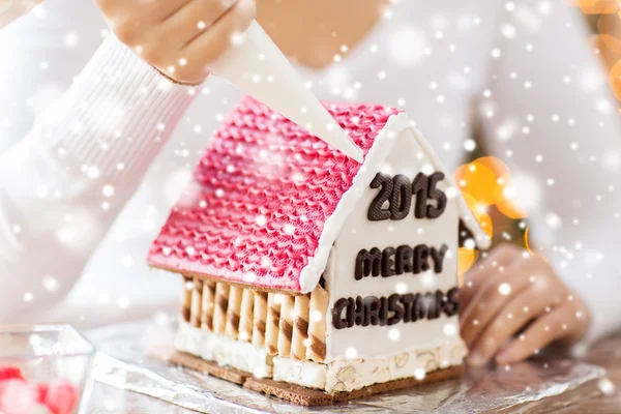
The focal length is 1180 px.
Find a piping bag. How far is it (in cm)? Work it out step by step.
Pixel: (278, 86)
Edges: (232, 45), (361, 159)
Apparent size = sqrt((361 - 232)^2 + (159 - 45)^2) = 172 px
True size: about 12.0 cm
Depth = focal length * true size / apparent size = 1180 * 12.0 / 172 = 82.3 cm
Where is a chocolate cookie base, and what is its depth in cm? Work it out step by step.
Pixel: (298, 390)
Edges: (170, 359), (457, 376)
Apparent size = sqrt((457 - 170)^2 + (376 - 359)^2) = 288 px
True size: about 22.0 cm
Depth = focal length * true size / apparent size = 1180 * 22.0 / 288 = 90.1 cm
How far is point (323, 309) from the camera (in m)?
0.875
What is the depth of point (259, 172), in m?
0.937
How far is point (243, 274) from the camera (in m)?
0.885
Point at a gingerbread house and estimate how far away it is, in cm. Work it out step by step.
Pixel: (319, 256)
Edges: (160, 234), (455, 277)
Apparent size = sqrt((455 - 160)^2 + (277 - 234)^2) = 298 px
True size: about 23.2 cm
Depth = focal length * true size / apparent size = 1180 * 23.2 / 298 = 91.9 cm
